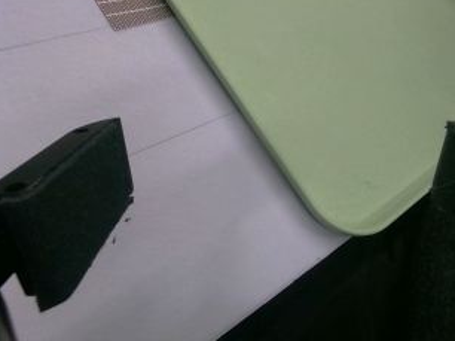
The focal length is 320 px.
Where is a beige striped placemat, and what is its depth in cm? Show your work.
Position in the image: (131, 3)
Edges: (100, 7), (168, 7)
Size in pixels = 168 - 100 = 68 px
Actual size ~ 4.6 cm
Distance from the camera = focal length * actual size / size in pixels = 320 * 4.6 / 68 = 21.6 cm
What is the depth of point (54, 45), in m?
0.197
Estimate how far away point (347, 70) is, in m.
0.257
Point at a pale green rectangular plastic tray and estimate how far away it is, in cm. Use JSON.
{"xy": [353, 63], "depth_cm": 26.3}
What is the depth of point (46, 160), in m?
0.066
